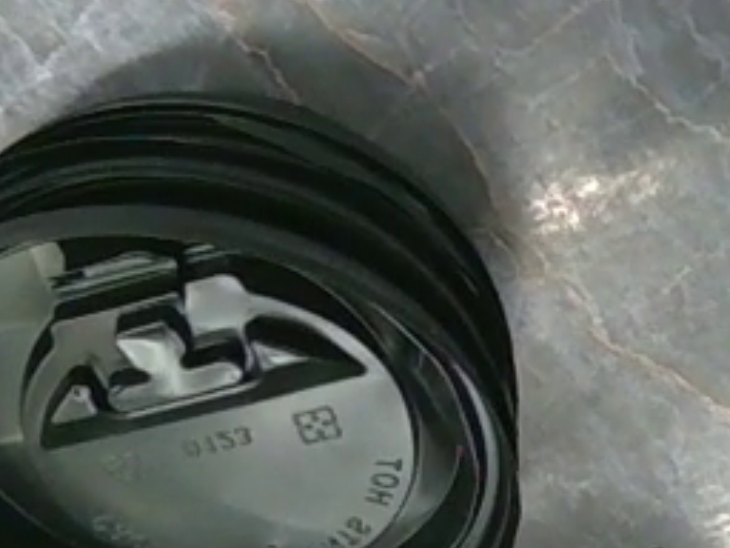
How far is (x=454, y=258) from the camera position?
16.8cm

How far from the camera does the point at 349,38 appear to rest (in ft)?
0.60

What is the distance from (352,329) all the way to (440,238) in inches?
0.67

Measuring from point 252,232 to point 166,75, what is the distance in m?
0.05

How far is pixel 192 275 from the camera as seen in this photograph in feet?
0.54

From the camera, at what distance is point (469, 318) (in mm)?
165

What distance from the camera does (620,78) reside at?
18.2 centimetres

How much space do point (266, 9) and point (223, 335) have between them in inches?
1.88

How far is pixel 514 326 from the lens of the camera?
203 mm

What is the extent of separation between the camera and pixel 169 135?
0.16 metres

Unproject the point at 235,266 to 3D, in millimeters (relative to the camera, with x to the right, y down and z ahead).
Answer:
(-16, 0, 163)

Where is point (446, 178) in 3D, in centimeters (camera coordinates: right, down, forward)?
(1.3, -1.4, 19.3)

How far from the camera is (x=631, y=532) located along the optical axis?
221 mm

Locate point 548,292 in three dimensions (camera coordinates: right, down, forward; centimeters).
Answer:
(3.0, 0.3, 20.0)

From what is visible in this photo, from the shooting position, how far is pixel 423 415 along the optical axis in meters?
0.17
